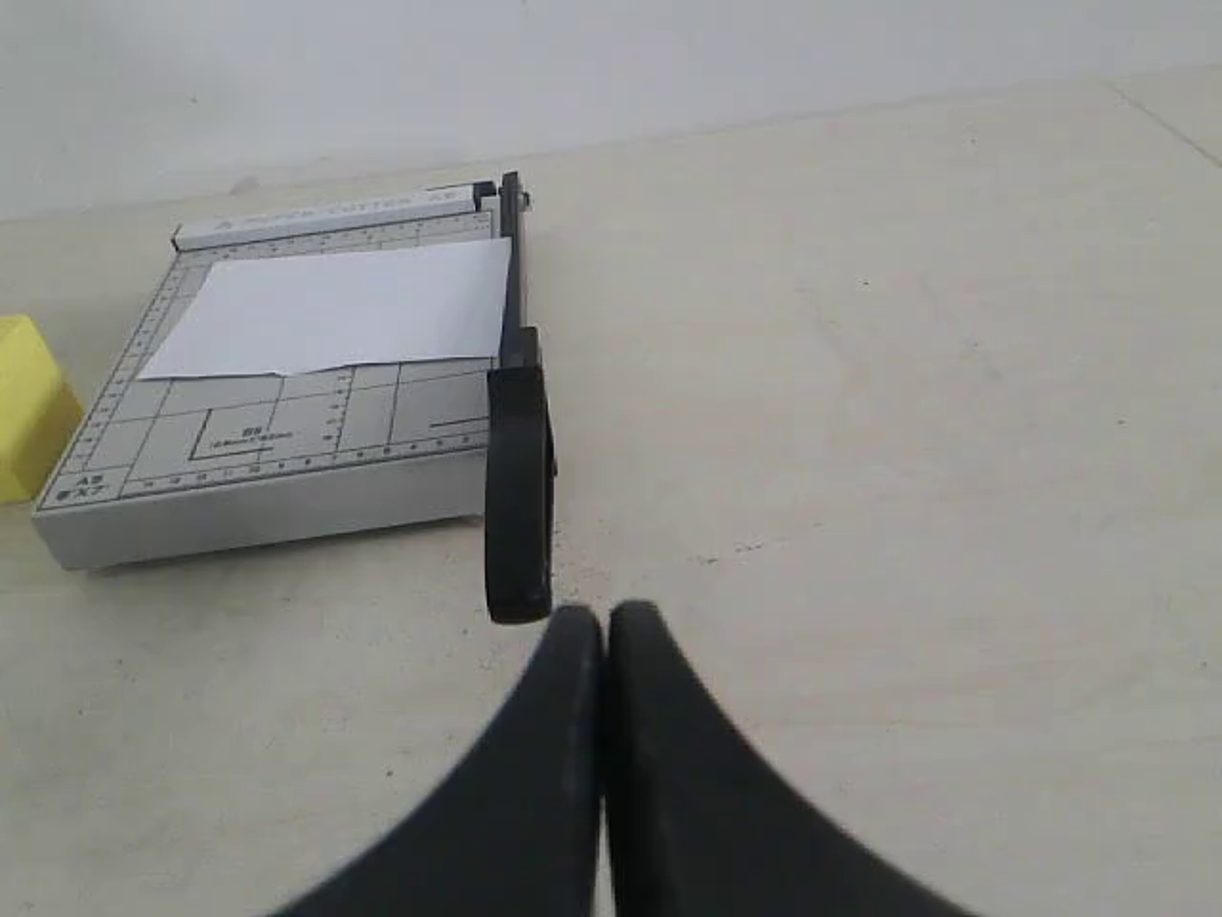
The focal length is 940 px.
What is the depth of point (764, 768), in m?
0.08
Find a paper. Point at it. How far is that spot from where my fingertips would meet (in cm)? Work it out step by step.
Where the fingertips would meet: pixel (604, 669), depth: about 12.0 cm
Paper: pixel (335, 310), depth: about 44.7 cm
Forward = object depth - fingertip depth = 44.7 - 12.0 = 32.7 cm
Right of the fingertips: about -12.9 cm
Down from the fingertips: about -8.4 cm
Total distance = sqrt(forward^2 + right^2 + down^2) = sqrt(32.7^2 + (-12.9)^2 + (-8.4)^2) = 36.1 cm
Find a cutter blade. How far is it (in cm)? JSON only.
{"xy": [518, 478], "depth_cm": 28.8}
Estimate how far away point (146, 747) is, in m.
0.32
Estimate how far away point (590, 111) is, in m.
0.64
